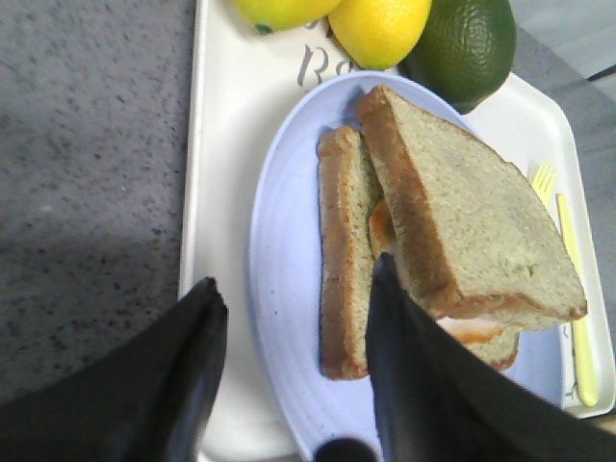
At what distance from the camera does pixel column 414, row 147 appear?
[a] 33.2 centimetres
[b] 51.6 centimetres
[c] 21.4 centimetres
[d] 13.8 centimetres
[c] 21.4 centimetres
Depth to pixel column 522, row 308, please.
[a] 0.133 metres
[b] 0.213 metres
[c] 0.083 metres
[b] 0.213 metres
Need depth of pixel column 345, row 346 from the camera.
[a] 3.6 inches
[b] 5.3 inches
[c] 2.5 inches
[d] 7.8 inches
[d] 7.8 inches
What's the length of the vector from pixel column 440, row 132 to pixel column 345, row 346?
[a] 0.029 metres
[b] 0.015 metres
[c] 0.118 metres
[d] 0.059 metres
[c] 0.118 metres
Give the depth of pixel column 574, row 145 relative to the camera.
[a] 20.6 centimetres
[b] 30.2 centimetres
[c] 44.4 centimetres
[c] 44.4 centimetres
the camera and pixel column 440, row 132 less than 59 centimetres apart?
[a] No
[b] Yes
[b] Yes
